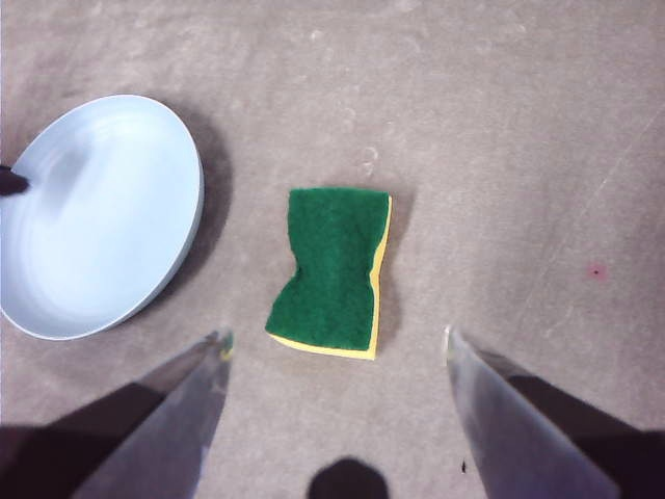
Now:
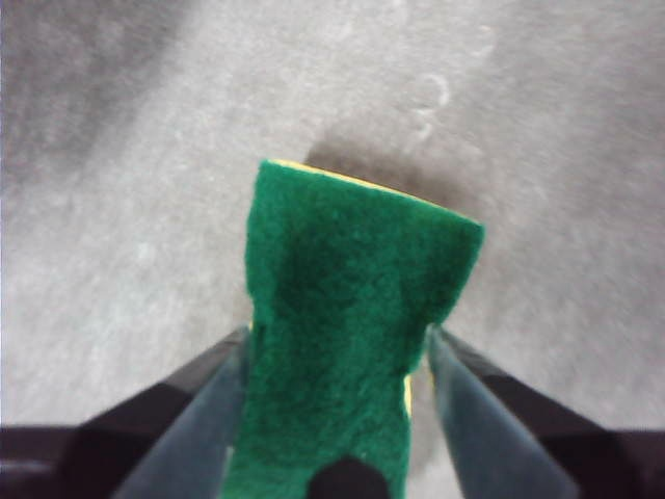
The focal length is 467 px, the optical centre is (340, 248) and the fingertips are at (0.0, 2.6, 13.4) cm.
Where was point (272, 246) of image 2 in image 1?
[298, 223]
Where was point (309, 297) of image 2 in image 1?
[315, 239]
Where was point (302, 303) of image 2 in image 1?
[313, 243]
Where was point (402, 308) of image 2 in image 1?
[358, 237]
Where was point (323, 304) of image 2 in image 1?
[322, 240]
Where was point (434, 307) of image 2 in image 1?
[373, 232]
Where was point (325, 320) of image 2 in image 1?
[324, 245]
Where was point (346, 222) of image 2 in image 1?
[327, 204]
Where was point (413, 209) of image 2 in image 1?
[354, 191]
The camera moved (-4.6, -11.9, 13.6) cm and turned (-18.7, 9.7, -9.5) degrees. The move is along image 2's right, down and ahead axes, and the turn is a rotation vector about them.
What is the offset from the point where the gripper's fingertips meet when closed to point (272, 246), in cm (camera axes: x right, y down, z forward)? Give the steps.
Match in image 1: (298, 223)
Lens distortion: small
With the camera's turn undone = (298, 223) rotated by (18.7, -9.7, 9.5) degrees = (228, 44)
Shift in y = 44 - 246 = -202 px
Pixels from centre = 44 - 248 = -204 px
Depth = (focal length * move down - pixels from centre * move ahead) / shift = (467 * (-11.9) - (-204) * 13.6) / (-202) = (-5557.3 - (-2774.4)) / (-202) = -2782.9 / (-202) = 13.8 cm
Right of the camera = (x - centre x) * depth / focal length = (272 - 340) * 13.8 / 467 = -2.0 cm
Down from the camera = (y - centre y) * depth / focal length = (246 - 248) * 13.8 / 467 = -0.1 cm
Offset = (right, down, depth) - fingertips = (-2.0, -0.1, 13.8) - (0.0, 2.6, 13.4) = (-2.0, -2.7, 0.4) cm
Would the fingertips close on that exact spot? no
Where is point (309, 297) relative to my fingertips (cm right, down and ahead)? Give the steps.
Match in image 1: (315, 239)
Lens distortion: small
With the camera's turn undone = (315, 239) rotated by (18.7, -9.7, 9.5) degrees = (245, 66)
Shift in y = 66 - 297 = -231 px
Pixels from centre = 66 - 248 = -182 px
Depth = (focal length * move down - pixels from centre * move ahead) / shift = (467 * (-11.9) - (-182) * 13.6) / (-231) = (-5557.3 - (-2475.2)) / (-231) = -3082.1 / (-231) = 13.3 cm
Right of the camera = (x - centre x) * depth / focal length = (309 - 340) * 13.3 / 467 = -0.9 cm
Down from the camera = (y - centre y) * depth / focal length = (297 - 248) * 13.3 / 467 = 1.4 cm
Offset = (right, down, depth) - fingertips = (-0.9, 1.4, 13.3) - (0.0, 2.6, 13.4) = (-0.9, -1.2, -0.1) cm
Would the fingertips close on that exact spot? maybe
